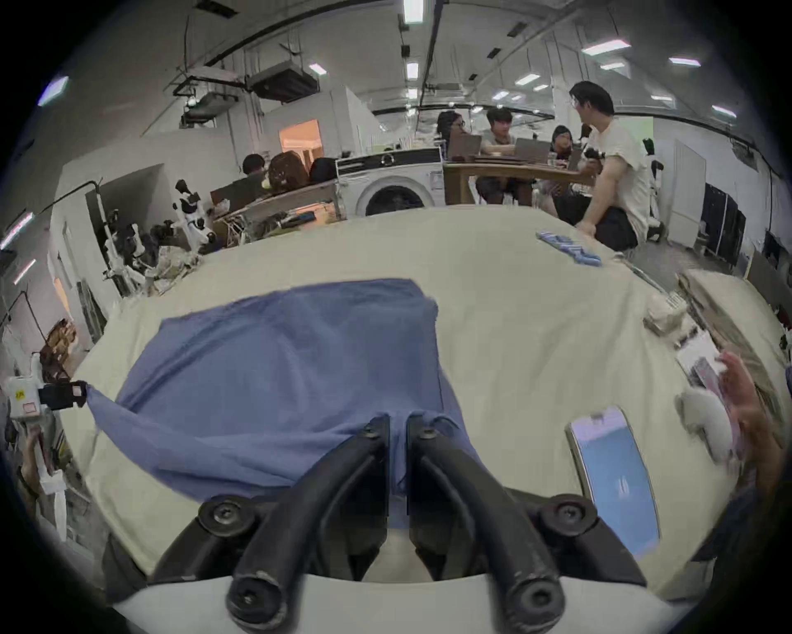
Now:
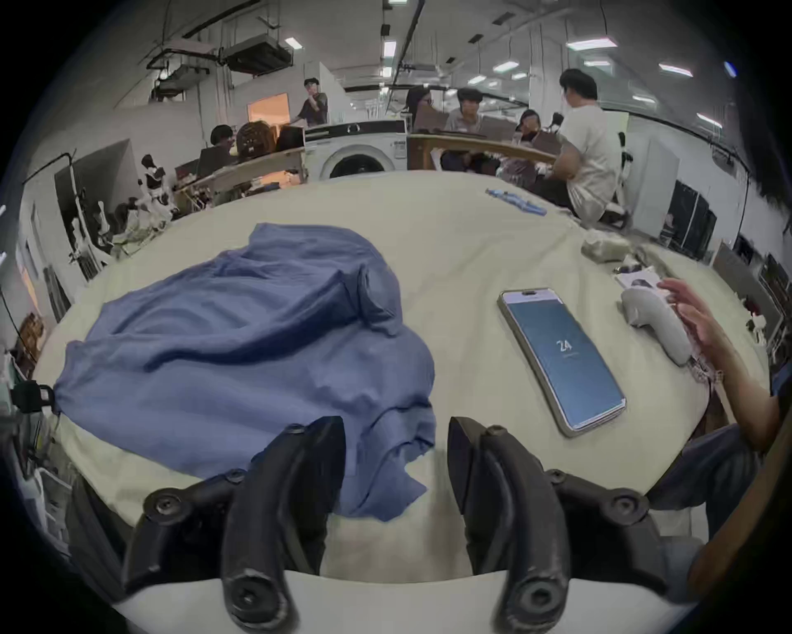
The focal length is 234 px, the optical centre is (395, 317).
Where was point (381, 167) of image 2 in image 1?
[419, 200]
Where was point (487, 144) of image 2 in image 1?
[524, 169]
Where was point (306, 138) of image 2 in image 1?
[339, 170]
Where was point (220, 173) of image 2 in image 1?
[254, 205]
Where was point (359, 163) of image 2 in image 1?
[395, 194]
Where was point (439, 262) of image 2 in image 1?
[505, 367]
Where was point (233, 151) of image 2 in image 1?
[265, 184]
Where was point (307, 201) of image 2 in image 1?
[345, 251]
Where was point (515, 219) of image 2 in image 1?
[574, 280]
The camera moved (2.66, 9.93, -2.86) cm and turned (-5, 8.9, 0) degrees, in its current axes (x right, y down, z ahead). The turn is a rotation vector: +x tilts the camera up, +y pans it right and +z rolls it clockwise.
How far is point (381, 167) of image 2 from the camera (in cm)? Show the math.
Match in image 1: (419, 200)
Lens distortion: too large to triangulate
Depth ≈ 121.4 cm
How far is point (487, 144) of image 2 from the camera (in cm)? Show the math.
Match in image 1: (524, 169)
Lens distortion: too large to triangulate
Depth ≈ 106.8 cm
